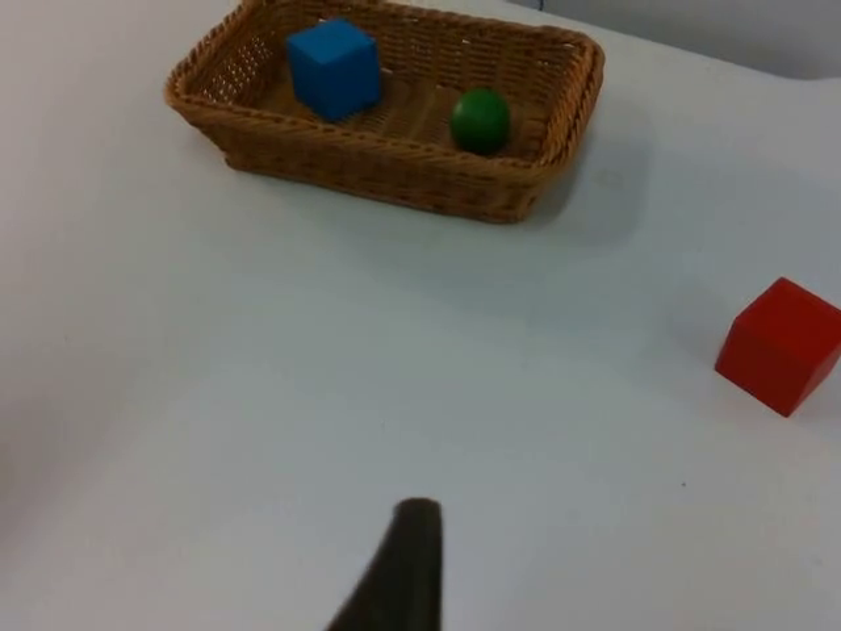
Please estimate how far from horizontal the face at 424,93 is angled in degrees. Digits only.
1
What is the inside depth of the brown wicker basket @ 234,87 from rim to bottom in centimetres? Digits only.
5.6
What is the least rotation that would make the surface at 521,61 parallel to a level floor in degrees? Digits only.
71
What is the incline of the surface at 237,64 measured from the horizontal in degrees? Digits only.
74
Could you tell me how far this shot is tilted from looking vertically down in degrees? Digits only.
42
